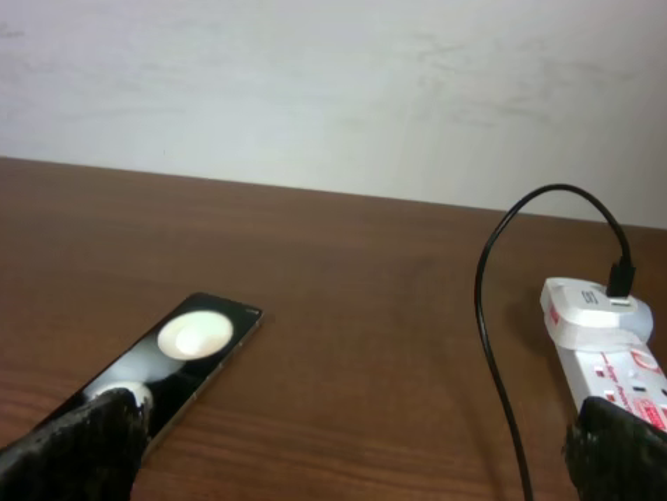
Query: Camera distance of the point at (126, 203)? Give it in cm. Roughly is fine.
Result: Approx. 58 centimetres.
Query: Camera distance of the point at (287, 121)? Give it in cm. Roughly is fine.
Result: Approx. 60 centimetres.
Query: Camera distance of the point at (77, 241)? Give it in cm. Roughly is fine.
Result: Approx. 49 centimetres.
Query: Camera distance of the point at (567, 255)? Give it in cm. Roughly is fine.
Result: Approx. 51 centimetres.
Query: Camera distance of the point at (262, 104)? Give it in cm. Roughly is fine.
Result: Approx. 59 centimetres.
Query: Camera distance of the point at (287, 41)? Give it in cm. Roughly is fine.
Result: Approx. 55 centimetres.
